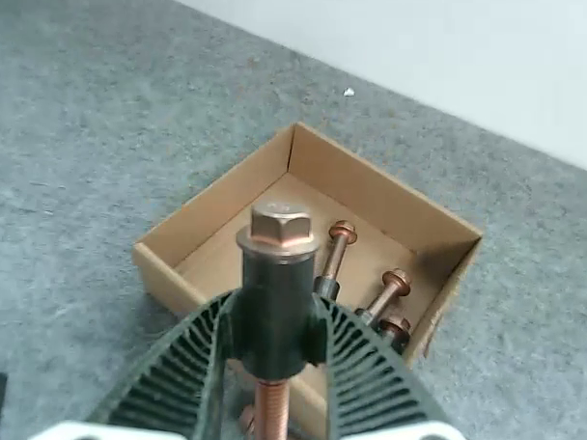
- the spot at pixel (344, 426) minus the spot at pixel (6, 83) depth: -0.308 metres.
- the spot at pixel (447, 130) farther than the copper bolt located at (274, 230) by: 0.312 metres.
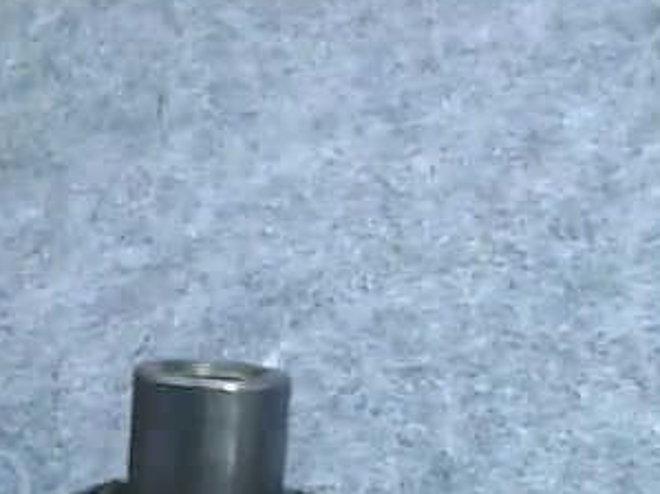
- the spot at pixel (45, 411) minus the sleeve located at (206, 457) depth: 0.092 metres.
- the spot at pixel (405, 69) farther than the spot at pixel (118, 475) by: 0.035 metres.
